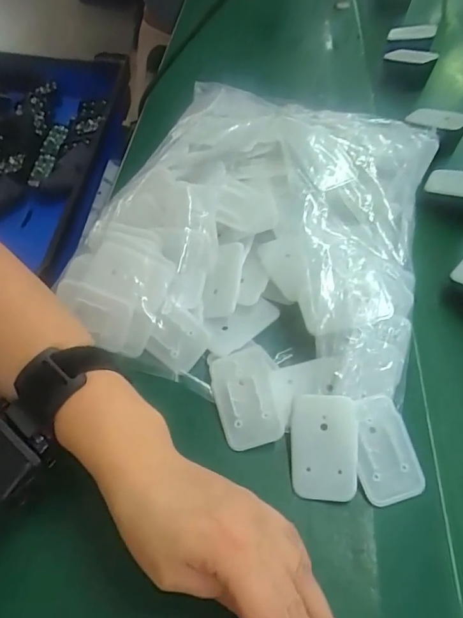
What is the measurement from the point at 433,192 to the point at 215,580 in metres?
0.40

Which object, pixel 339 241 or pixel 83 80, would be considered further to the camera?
pixel 83 80

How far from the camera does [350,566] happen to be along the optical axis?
0.28 meters

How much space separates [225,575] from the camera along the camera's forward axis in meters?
0.21

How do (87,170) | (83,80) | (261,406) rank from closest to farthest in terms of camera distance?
(261,406) < (87,170) < (83,80)

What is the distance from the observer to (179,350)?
34.4cm

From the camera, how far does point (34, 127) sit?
2.426 feet

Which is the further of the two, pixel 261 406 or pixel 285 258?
pixel 285 258

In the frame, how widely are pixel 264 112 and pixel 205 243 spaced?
0.523ft

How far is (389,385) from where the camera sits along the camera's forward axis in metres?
0.32

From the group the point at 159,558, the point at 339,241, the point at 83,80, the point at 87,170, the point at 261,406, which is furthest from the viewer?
the point at 83,80

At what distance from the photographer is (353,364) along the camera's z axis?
0.32 meters

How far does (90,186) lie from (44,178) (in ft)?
0.24

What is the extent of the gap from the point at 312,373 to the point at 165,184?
7.80 inches

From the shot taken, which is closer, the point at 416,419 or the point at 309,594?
the point at 309,594

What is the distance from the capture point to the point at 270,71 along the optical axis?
72.8cm

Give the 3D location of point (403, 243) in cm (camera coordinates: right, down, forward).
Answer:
(14.8, -5.6, 38.3)

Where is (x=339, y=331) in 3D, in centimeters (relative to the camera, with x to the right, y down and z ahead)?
(8.0, 1.6, 32.9)

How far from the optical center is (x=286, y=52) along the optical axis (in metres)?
0.68

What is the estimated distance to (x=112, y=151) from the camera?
82.8cm

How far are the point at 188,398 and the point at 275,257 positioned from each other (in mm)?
141

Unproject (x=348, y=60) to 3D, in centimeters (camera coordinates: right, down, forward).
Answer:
(18.0, -38.1, 68.2)

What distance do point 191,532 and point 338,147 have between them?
1.078 ft
